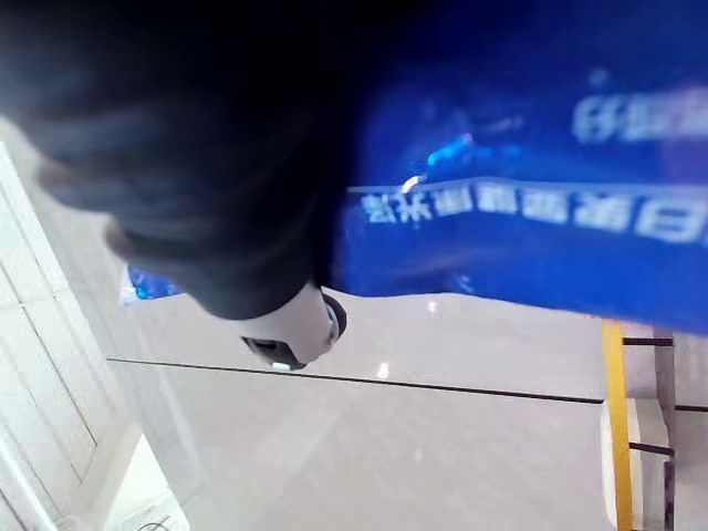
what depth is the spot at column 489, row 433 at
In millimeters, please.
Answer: about 437 millimeters
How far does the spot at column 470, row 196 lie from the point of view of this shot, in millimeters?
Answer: about 62 millimeters
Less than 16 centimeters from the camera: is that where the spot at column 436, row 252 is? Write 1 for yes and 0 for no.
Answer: 1
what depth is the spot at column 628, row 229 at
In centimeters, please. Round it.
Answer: about 5 centimeters
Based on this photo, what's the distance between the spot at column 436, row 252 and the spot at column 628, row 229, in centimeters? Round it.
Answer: about 3 centimeters
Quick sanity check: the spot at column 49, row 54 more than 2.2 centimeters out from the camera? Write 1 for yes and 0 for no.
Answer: 1
